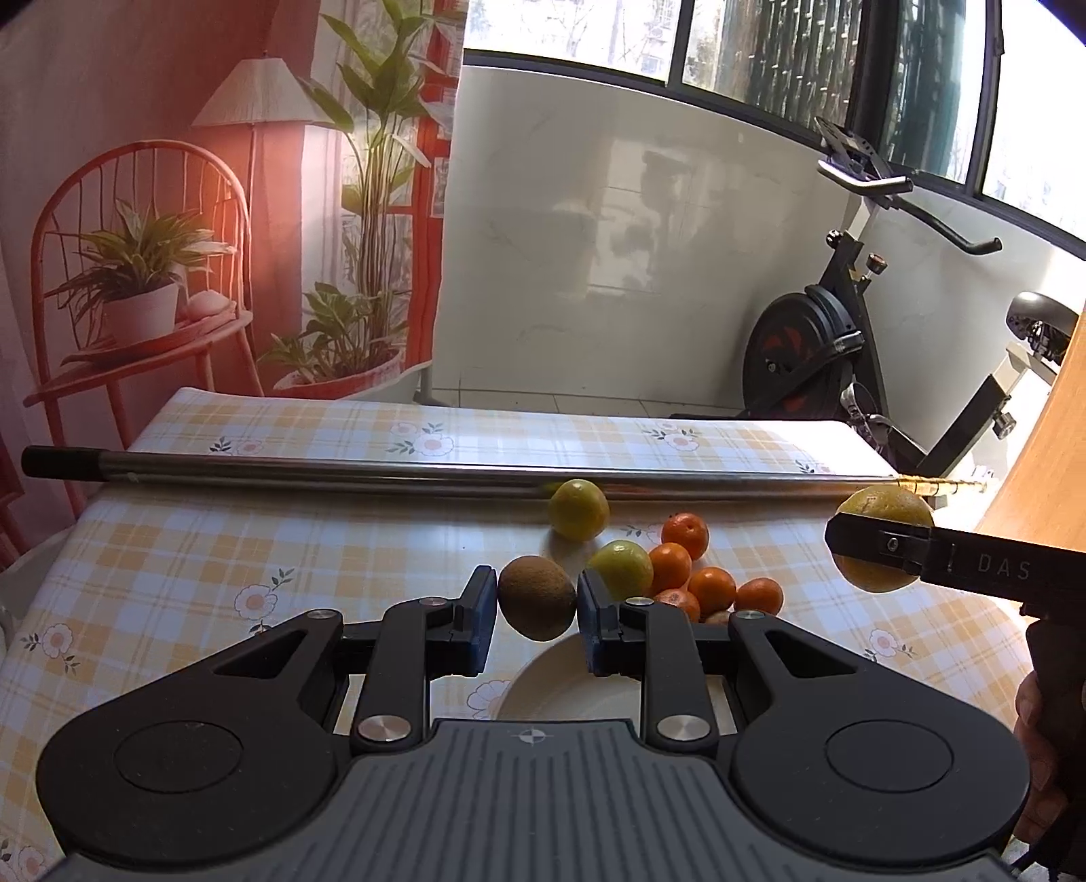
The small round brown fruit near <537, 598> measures 1.0 in across.
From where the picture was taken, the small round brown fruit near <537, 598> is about 5.5 in away.
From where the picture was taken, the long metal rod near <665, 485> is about 17.4 in away.
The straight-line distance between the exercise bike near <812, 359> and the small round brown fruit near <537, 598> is 50.7 in.
